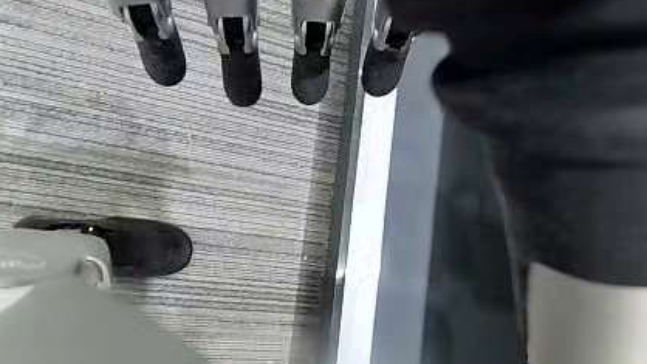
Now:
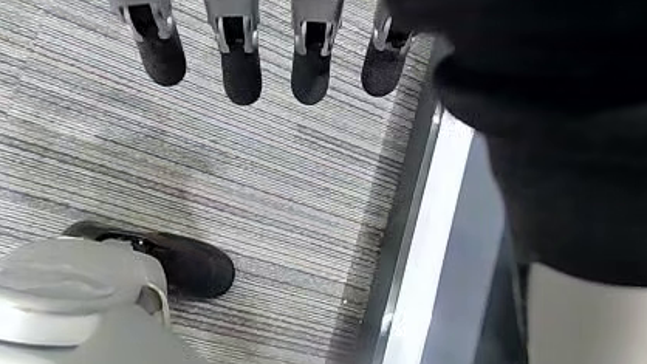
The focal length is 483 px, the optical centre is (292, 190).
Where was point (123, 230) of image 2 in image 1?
[70, 219]
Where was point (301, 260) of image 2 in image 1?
[256, 225]
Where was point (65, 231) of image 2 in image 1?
[12, 229]
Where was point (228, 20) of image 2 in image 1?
on the gripper
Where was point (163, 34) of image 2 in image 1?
on the gripper
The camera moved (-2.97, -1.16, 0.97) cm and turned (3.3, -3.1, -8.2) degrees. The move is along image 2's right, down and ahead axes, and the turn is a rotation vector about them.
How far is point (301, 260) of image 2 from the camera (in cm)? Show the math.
Same point in image 1: (256, 225)
Lens distortion: small
Corrected for the turn = (256, 225) rotated by (-3.3, 3.1, 8.2) degrees = (275, 249)
Disparity in x = 275 - 301 = -26 px
Pixels from centre = 275 - 292 = -17 px
Depth = (focal length × move right - pixels from centre × move ahead) / disparity = (483 × (-2.97) - (-17) × 0.97) / (-26) = (-1434.51 - (-16.49)) / (-26) = -1418.02 / (-26) = 54.5 cm
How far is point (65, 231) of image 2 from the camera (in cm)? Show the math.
Same point in image 1: (12, 229)
Lens distortion: small
Corrected for the turn = (12, 229) rotated by (-3.3, 3.1, 8.2) degrees = (40, 218)
Disparity in x = 40 - 65 = -25 px
Pixels from centre = 40 - 292 = -252 px
Depth = (focal length × move right - pixels from centre × move ahead) / disparity = (483 × (-2.97) - (-252) × 0.97) / (-25) = (-1434.51 - (-244.44)) / (-25) = -1190.07 / (-25) = 47.6 cm
